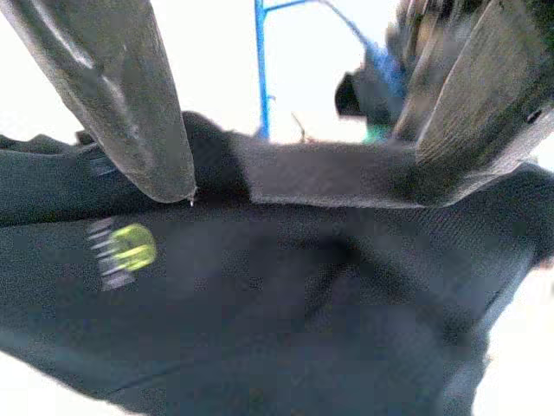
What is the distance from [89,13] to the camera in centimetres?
7.4
